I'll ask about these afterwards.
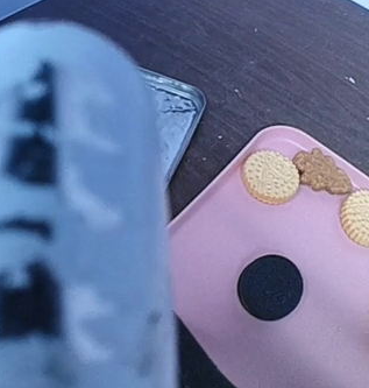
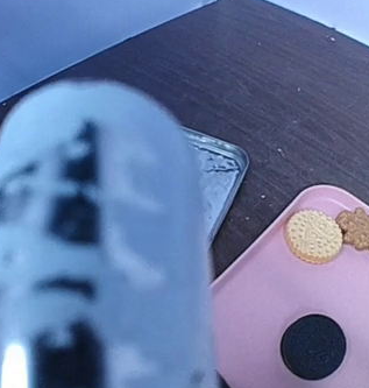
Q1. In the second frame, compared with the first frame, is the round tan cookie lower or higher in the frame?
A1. lower

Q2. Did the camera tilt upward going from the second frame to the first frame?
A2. no

